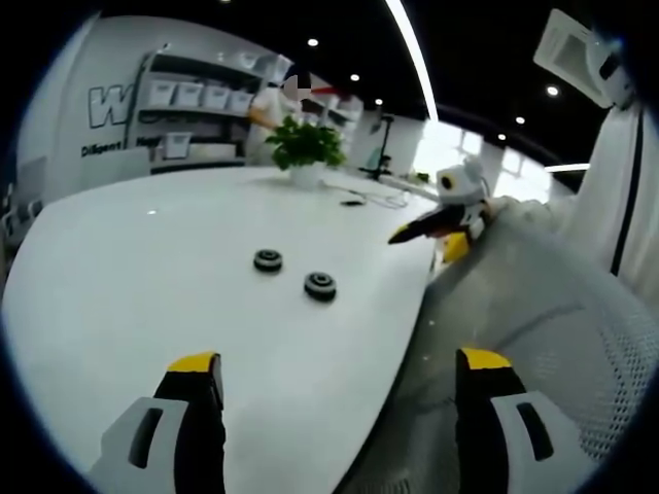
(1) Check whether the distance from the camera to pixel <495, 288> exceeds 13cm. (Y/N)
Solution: Y.
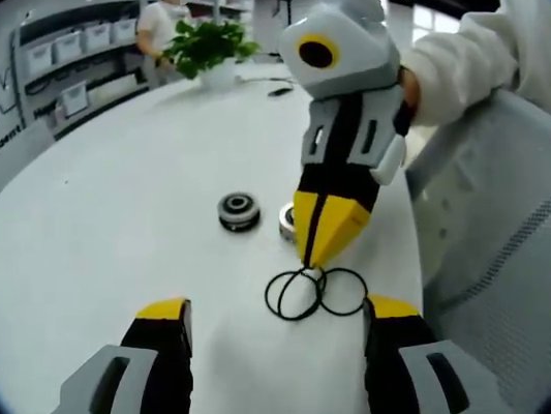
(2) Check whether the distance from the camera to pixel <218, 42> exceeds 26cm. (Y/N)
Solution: Y.
